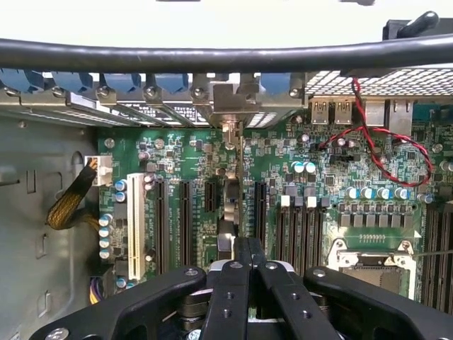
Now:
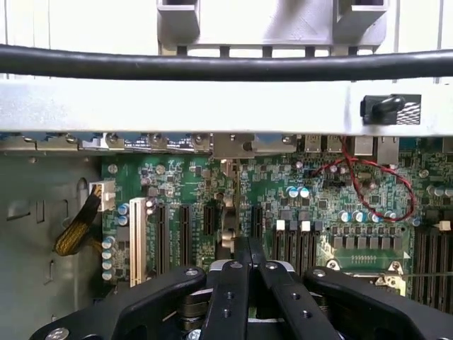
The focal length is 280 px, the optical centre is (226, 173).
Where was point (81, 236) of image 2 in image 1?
[74, 208]
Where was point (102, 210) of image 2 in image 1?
[98, 184]
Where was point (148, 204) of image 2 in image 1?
[147, 179]
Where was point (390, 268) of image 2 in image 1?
[400, 248]
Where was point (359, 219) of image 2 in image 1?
[368, 196]
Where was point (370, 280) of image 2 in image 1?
[378, 261]
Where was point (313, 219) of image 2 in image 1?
[319, 196]
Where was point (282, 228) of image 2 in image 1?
[287, 204]
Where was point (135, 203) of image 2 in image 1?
[133, 178]
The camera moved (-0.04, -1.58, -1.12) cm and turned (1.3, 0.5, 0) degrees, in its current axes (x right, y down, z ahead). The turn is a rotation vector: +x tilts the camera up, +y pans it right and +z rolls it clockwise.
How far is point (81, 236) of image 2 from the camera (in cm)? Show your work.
Match in image 1: (74, 208)
Lens distortion: small
Corrected for the turn = (74, 208) rotated by (-1.3, -0.5, 0) degrees = (70, 215)
Disparity in y = 215 − 236 = -21 px
Pixels from centre = 215 − 173 = 42 px
Depth = (focal length × move down − pixels from centre × move ahead) / disparity = (280 × (-1.58) − 42 × (-1.12)) / (-21) = (-442.4 − (-47.04)) / (-21) = -395.36 / (-21) = 18.8 cm
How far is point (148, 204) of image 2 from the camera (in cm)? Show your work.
Match in image 1: (147, 179)
Lens distortion: small
Corrected for the turn = (147, 179) rotated by (-1.3, -0.5, 0) degrees = (144, 185)
Disparity in y = 185 − 204 = -19 px
Pixels from centre = 185 − 173 = 12 px
Depth = (focal length × move down − pixels from centre × move ahead) / disparity = (280 × (-1.58) − 12 × (-1.12)) / (-19) = (-442.4 − (-13.44)) / (-19) = -428.96 / (-19) = 22.6 cm
